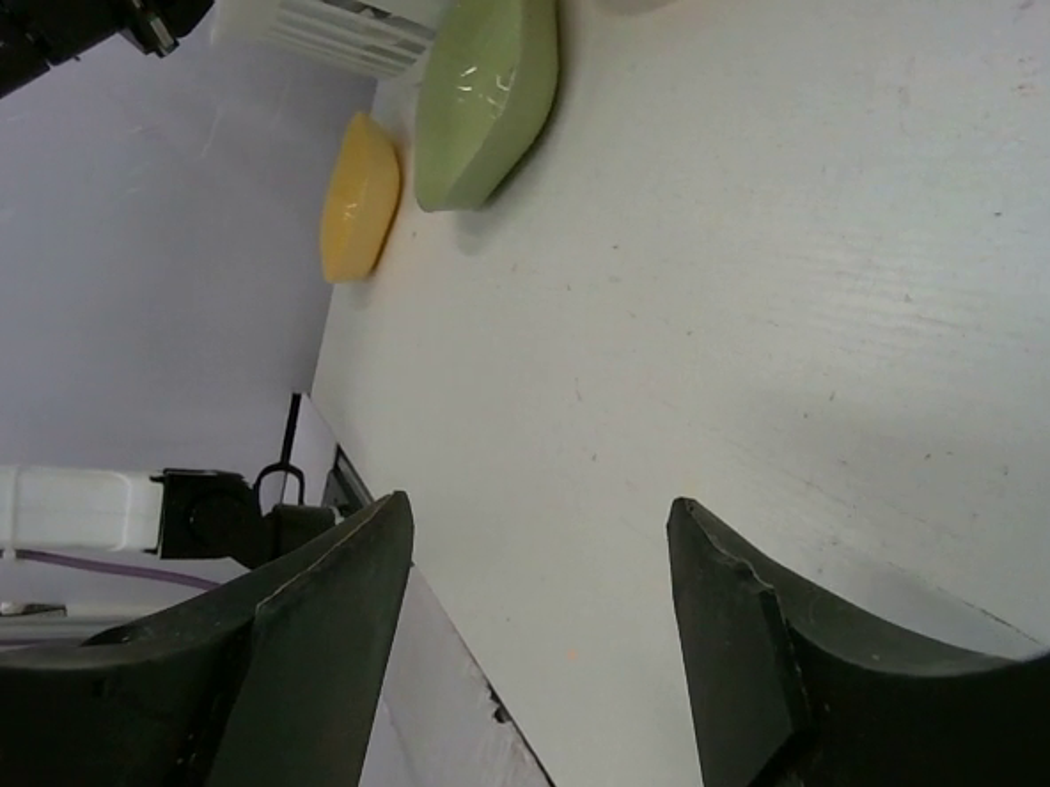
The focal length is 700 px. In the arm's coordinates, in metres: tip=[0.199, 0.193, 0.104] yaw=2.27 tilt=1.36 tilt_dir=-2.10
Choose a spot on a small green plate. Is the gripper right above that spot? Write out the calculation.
Small green plate: at (483, 80)
Spot straight below the gripper: (820, 545)
Offset right in the picture ≈ -0.213 m
Offset up in the picture ≈ 0.322 m
Picture right, in the arm's axes = (cos(yaw), sin(yaw)) = (cos(2.27), sin(2.27)) = (-0.644, 0.765)
Picture up, in the arm's axes = (-sin(yaw), cos(yaw)) = (-0.765, -0.644)
Move = offset right · picture right + offset up · picture up = -0.213 · (-0.644, 0.765) + 0.322 · (-0.765, -0.644) = (-0.109, -0.370) m
Goal = tip + move = (0.199, 0.193) + (-0.109, -0.370) = (0.090, -0.177) m
Length of the move = √((-0.109)² + (-0.370)²) = 0.386 m
Lined up (within 0.02 m)? 0.386 ≥ 0.02, so no
